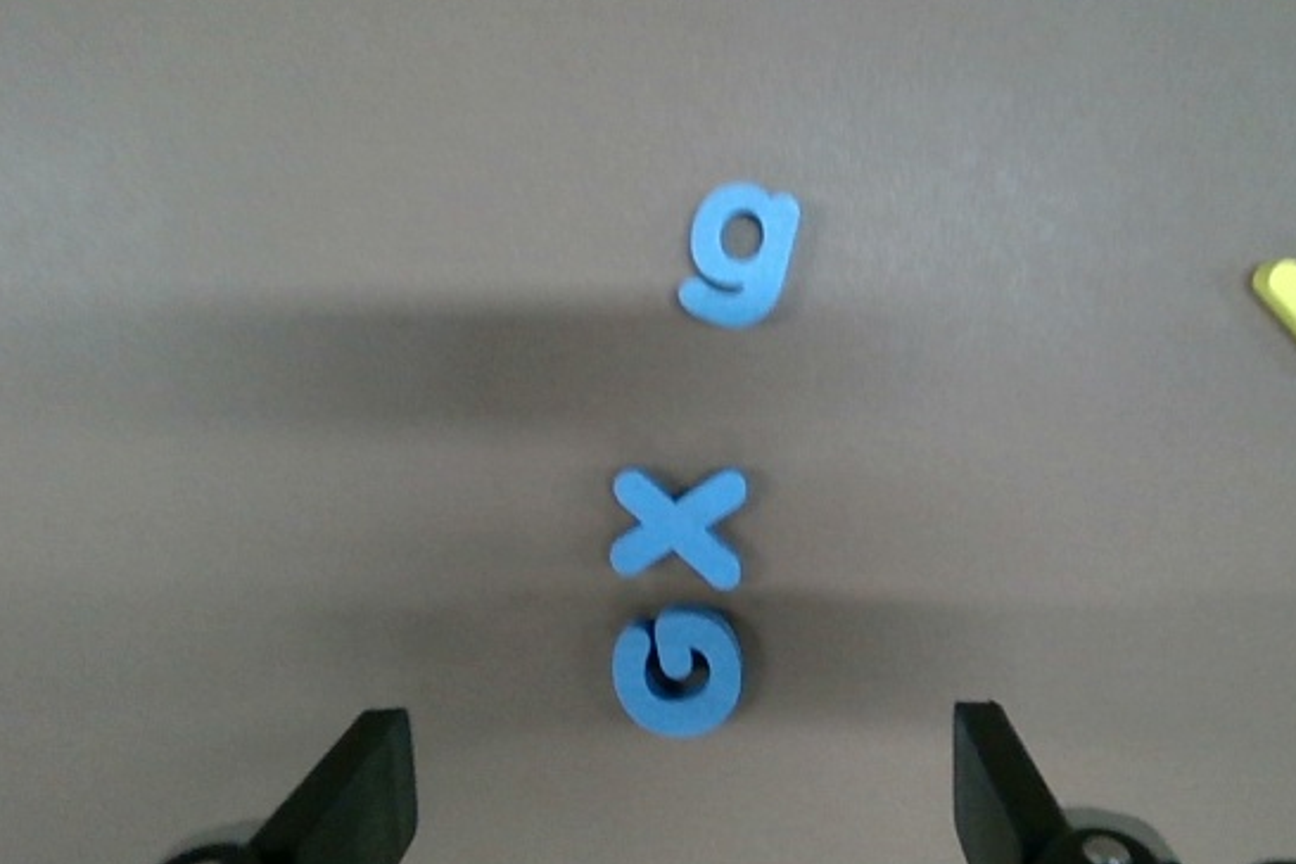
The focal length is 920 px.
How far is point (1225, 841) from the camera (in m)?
0.231
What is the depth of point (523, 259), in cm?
21.7
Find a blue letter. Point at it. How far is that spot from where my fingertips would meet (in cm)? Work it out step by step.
Where the fingertips would meet: at (685, 720), depth ≈ 16.4 cm
Blue letter: at (737, 293), depth ≈ 21.2 cm
Forward = object depth − fingertip depth = 21.2 − 16.4 = 4.8 cm
Right of the fingertips ≈ 0.9 cm
Down from the fingertips ≈ -8.1 cm
Total distance = √(forward² + right² + down²) = √(4.8² + 0.9² + (-8.1)²) = 9.5 cm
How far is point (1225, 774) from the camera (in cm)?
22.9
